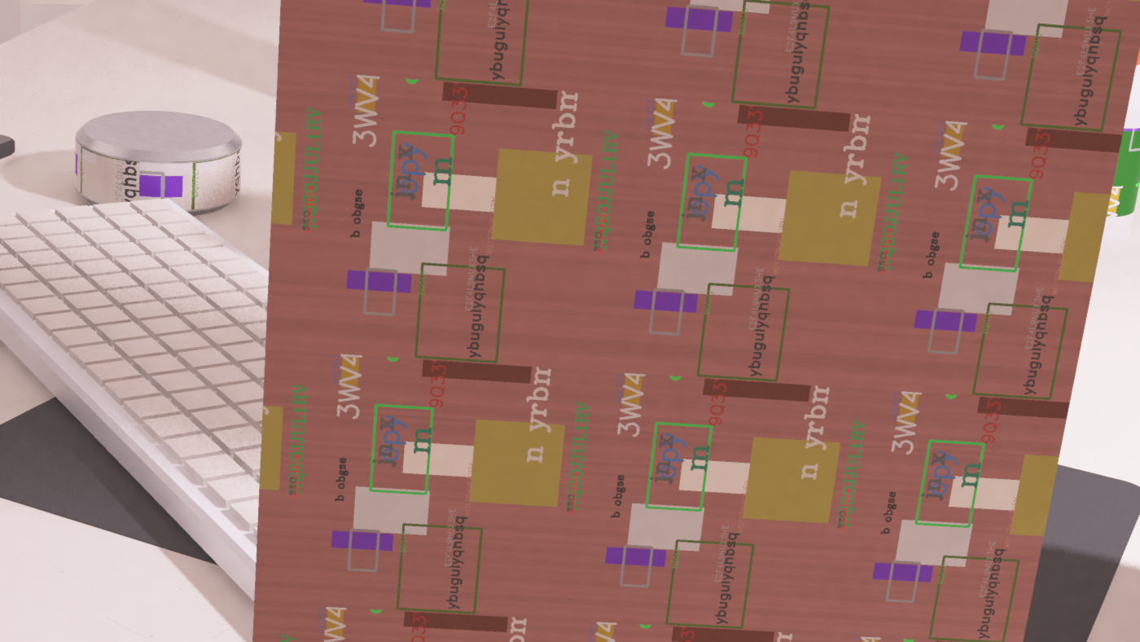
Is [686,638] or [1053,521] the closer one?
[686,638]

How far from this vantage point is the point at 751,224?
1.525 ft

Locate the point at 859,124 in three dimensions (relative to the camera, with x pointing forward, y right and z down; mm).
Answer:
(458, 66, -45)

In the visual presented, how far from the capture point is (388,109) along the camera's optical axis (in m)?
0.450

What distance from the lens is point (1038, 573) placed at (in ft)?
2.402

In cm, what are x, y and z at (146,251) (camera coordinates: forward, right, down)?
(92.2, -19.5, -3.2)

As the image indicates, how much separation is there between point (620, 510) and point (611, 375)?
3.6 centimetres

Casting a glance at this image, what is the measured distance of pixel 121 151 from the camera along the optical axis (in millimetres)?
1005

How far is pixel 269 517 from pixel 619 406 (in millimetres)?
89

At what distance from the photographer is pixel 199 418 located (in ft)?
2.457

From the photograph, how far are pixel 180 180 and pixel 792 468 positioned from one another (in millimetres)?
589

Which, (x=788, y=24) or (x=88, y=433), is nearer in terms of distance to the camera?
(x=788, y=24)

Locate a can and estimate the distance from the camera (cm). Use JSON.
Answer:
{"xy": [159, 160], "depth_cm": 100.4}

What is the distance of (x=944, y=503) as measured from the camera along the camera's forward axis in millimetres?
493

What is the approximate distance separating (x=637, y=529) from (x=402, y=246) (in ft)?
0.303

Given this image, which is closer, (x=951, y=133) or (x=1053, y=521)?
(x=951, y=133)

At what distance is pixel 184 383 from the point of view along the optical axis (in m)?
0.779

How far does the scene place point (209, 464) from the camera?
2.337 ft
